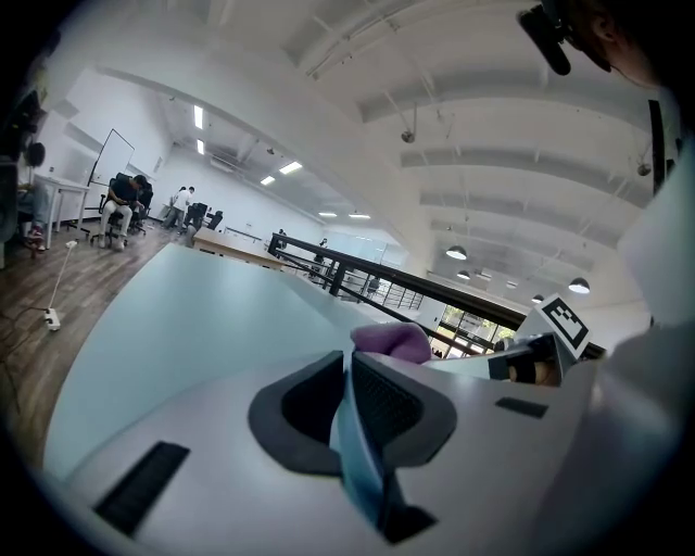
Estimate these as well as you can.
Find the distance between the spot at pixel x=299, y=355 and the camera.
0.30 metres.
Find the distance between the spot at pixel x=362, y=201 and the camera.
3.29 metres.
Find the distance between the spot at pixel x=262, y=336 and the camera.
0.31 metres.
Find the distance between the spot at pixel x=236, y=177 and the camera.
4.89 metres.
